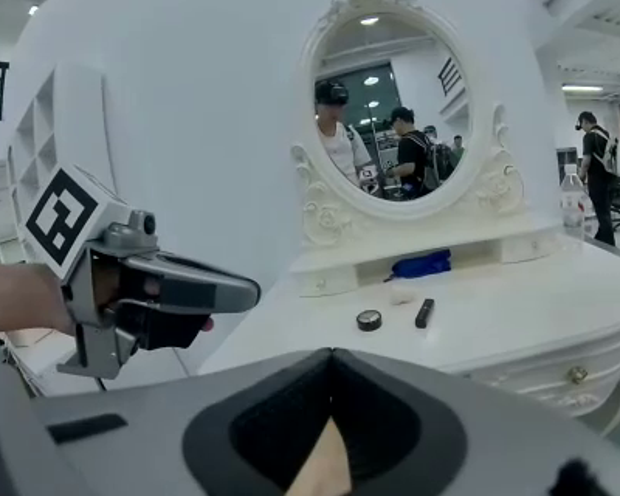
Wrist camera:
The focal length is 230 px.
distance from camera to point (301, 168)?
1. 16.5 cm 2. 33.0 cm 3. 8.3 cm 4. 65.8 cm
Answer: 4
Point (158, 175) — depth?
1. 161.4 cm 2. 83.6 cm
Answer: 2
Tell me the distance between point (382, 188) and point (332, 323).
1. 41.7 cm 2. 19.9 cm
Answer: 1
Looking at this photo, is point (230, 117) or point (332, 323) farther from where the picture was taken?
1. point (230, 117) 2. point (332, 323)
Answer: 1
How far away from the viewer does point (293, 27) sit?
1. 124.4 cm 2. 83.2 cm 3. 186.0 cm 4. 55.6 cm
Answer: 4
